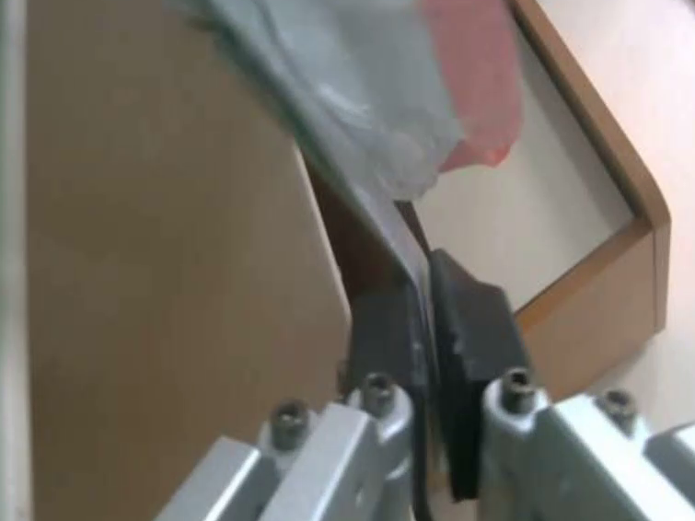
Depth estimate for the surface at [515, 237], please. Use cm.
35.8 cm
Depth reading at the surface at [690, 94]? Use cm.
57.6 cm
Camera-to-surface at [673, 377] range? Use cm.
53.1 cm
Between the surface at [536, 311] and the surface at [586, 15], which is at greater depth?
the surface at [586, 15]
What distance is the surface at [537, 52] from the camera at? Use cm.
37.7 cm
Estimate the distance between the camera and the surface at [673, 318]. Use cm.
54.3 cm
